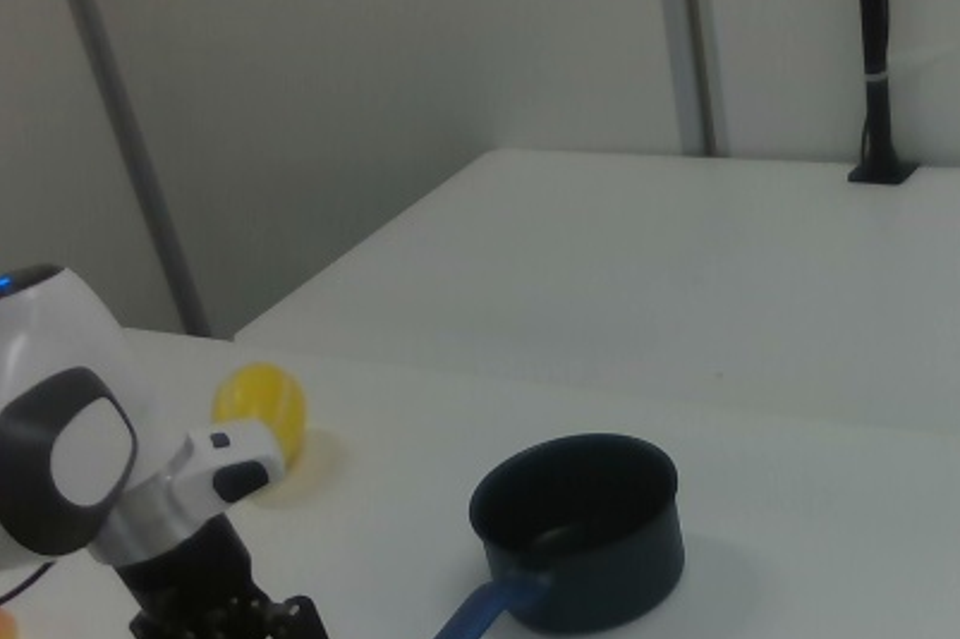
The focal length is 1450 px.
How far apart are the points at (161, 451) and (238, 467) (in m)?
0.047
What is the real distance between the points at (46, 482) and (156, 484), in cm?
11.2
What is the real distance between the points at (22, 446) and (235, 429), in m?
0.183
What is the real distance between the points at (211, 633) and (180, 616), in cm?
3.3
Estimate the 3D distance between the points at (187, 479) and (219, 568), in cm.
6.8
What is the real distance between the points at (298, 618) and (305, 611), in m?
0.008
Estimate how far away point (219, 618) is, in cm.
94.7
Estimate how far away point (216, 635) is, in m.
0.945
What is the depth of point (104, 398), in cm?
80.6
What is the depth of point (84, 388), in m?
0.798
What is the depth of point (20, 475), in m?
0.750
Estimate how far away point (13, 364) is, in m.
0.782
